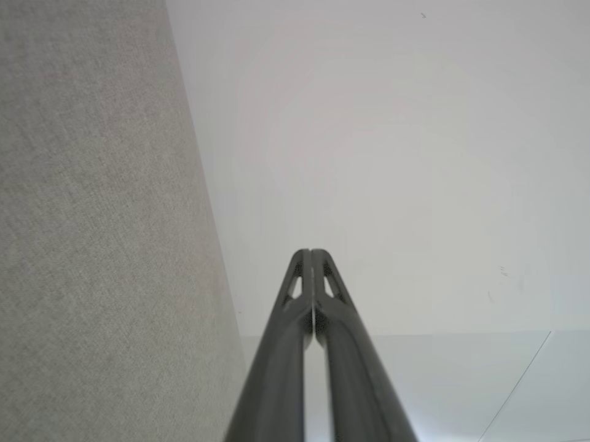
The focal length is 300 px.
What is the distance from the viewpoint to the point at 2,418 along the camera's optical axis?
137 millimetres

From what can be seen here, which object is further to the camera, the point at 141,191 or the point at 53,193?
the point at 141,191

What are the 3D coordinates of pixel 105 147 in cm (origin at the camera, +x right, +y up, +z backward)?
(-12.3, 4.8, -20.0)

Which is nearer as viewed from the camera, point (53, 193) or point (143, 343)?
point (53, 193)

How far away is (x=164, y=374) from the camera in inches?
9.86

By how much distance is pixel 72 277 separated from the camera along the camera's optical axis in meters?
0.17

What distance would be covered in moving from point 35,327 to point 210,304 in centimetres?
19.3

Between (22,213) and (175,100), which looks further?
(175,100)

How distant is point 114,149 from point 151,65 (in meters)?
0.10

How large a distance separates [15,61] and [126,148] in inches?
3.23

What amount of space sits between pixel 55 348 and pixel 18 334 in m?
0.02

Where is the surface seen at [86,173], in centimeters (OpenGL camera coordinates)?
(-12.5, 2.9, -18.5)

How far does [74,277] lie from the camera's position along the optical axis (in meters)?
0.17

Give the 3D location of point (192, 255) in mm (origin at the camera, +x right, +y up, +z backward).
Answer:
(-100, -34, -305)

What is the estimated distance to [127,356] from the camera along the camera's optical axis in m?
0.21

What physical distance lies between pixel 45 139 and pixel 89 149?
0.03 metres

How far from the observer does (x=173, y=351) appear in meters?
0.26

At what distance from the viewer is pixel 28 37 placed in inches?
5.84

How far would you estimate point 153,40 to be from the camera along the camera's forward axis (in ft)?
0.86

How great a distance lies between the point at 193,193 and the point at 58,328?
0.578 feet

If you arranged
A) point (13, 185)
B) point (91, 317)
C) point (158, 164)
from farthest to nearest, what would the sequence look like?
1. point (158, 164)
2. point (91, 317)
3. point (13, 185)

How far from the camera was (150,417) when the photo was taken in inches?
9.13

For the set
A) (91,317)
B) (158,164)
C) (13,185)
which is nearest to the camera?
(13,185)
